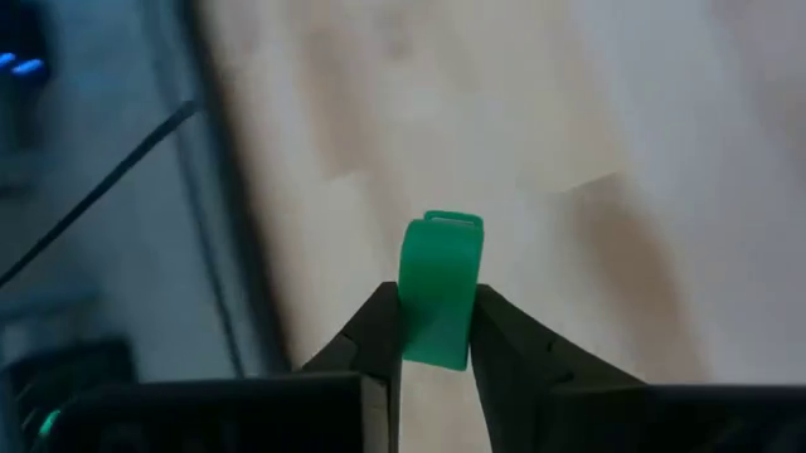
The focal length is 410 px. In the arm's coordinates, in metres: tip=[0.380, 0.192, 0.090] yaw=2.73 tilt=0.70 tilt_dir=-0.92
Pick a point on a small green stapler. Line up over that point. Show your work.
Small green stapler: pixel (441, 292)
Spot straight below the gripper: (551, 266)
Offset right in the picture: about 0.009 m, ignoring height (the point only appears left of the landing spot because of the viewpoint)
Offset up in the picture: about 0.006 m, ignoring height (the point only appears below the landing spot because of the viewpoint)
Picture right, in the arm's axes = (cos(yaw), sin(yaw)) = (cos(2.73), sin(2.73)) = (-0.916, 0.400)
Picture up, in the arm's axes = (-sin(yaw), cos(yaw)) = (-0.400, -0.916)
Move = offset right * picture right + offset up * picture up = 0.009 * (-0.916, 0.400) + 0.006 * (-0.400, -0.916) = (-0.011, -0.002) m
Goal = tip + move = (0.380, 0.192) + (-0.011, -0.002) = (0.369, 0.190) m
Distance to move = sqrt((-0.011)^2 + (-0.002)^2) = 0.011 m
Lined up to begin with (within 0.02 m)? 0.011 < 0.02, so yes
